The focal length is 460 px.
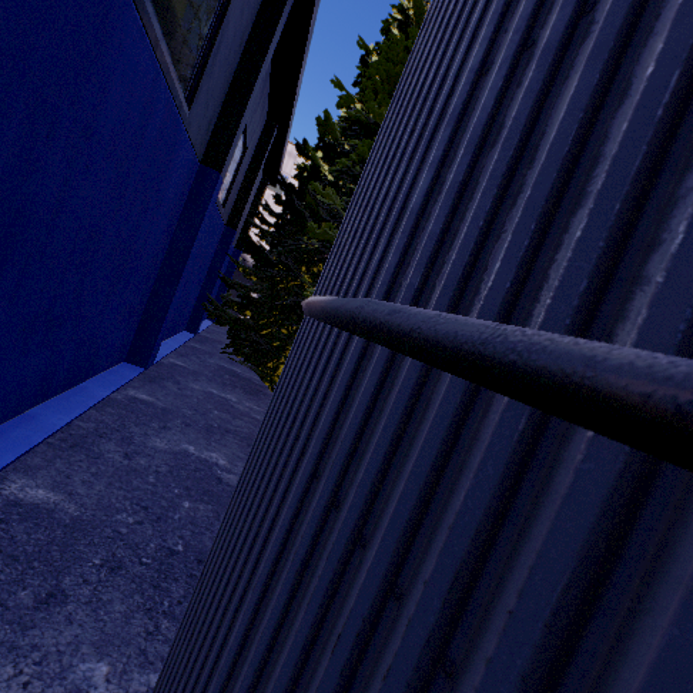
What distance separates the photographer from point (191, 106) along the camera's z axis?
8.76 m

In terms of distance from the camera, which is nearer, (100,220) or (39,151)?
(39,151)

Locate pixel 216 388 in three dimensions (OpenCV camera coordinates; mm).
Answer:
(-3483, 1187, 12535)

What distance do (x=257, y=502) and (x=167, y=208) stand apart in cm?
917

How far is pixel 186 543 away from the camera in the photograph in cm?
485

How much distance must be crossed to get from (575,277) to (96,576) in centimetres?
452

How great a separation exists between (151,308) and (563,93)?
1152cm

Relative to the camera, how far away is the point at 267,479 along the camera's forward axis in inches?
79.0

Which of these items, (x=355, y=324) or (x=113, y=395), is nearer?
(x=355, y=324)

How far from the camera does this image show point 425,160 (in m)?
1.52

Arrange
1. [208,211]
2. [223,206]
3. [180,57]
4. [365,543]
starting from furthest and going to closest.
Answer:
[223,206] > [208,211] > [180,57] > [365,543]

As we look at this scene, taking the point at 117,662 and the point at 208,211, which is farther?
the point at 208,211

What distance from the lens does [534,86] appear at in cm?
110

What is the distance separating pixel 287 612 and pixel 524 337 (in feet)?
3.30

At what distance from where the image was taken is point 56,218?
5.28m

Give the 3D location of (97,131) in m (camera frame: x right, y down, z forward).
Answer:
(-2.77, -2.38, 5.48)

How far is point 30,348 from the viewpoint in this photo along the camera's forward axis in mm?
5867

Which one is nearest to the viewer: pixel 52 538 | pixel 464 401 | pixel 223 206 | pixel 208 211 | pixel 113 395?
pixel 464 401

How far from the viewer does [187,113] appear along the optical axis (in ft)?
28.4

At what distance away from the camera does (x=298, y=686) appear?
3.47ft

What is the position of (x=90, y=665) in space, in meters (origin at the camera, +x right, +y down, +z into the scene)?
(-1.71, 2.16, 3.05)

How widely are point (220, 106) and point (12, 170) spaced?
7940mm

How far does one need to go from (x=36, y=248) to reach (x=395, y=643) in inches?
222
